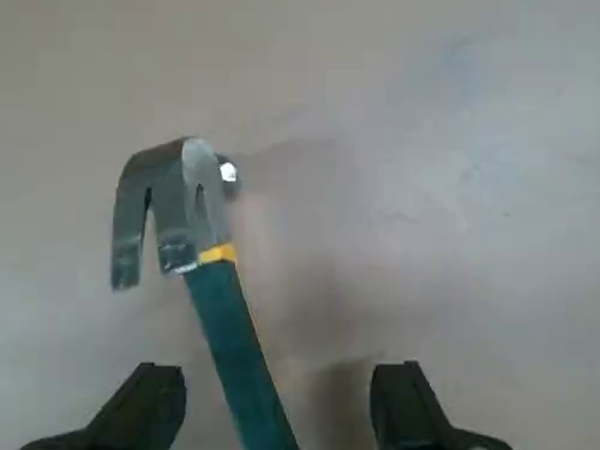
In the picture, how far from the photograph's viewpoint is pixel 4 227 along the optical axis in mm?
227

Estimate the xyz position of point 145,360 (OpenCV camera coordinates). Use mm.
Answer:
(-71, 62, 214)

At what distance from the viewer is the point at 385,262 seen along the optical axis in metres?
0.206

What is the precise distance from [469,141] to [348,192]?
59mm

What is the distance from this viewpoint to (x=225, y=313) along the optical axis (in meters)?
0.157

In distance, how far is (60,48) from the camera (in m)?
0.231

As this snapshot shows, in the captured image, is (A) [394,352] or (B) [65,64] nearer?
(A) [394,352]

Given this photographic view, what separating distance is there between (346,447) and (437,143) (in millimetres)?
141

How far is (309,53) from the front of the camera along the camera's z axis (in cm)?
21.8

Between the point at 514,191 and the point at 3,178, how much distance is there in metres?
0.242

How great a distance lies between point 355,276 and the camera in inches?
8.16

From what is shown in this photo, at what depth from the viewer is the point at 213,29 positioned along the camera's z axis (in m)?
0.223

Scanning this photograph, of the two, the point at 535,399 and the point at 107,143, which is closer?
the point at 535,399

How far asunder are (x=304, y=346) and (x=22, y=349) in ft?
0.442

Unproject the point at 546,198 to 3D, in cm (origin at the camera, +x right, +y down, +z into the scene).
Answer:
(10.9, -1.2, 20.1)

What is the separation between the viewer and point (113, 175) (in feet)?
0.732

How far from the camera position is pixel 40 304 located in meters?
0.222

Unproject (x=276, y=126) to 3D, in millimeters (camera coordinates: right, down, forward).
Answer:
(-11, -46, 216)

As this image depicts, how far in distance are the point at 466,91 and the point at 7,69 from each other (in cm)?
22.3
